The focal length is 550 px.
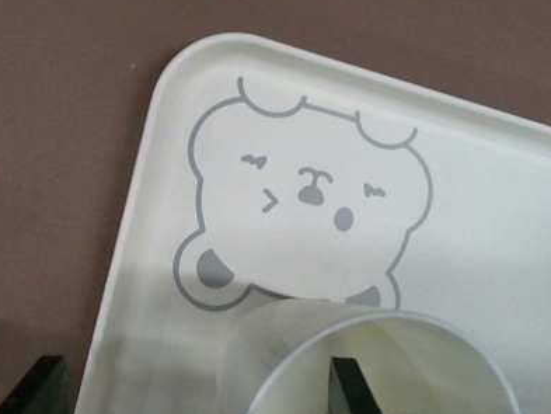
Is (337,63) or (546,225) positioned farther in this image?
(546,225)

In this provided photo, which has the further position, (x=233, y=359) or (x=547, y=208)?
(x=547, y=208)

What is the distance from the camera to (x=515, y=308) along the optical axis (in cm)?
24.3

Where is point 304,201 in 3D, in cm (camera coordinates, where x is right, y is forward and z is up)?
(1.1, 21.8, 0.2)

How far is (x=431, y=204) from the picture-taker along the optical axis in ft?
0.764

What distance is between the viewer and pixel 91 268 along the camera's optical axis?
19.8cm

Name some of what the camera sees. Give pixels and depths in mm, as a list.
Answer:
- bear-side cup (452, 388): 172 mm

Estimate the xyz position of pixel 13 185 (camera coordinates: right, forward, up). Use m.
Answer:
(-0.096, 0.191, 0.008)

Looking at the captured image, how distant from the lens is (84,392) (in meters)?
0.188

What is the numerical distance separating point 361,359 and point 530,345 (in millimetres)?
84

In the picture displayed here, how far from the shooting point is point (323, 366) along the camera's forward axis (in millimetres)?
214

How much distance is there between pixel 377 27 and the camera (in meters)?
0.230

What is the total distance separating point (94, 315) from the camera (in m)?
0.198

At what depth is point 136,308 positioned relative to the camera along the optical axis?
0.199 meters

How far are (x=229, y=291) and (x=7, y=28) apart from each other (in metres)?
0.128

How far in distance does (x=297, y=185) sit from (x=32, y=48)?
0.372ft

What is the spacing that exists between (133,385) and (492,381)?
121 millimetres
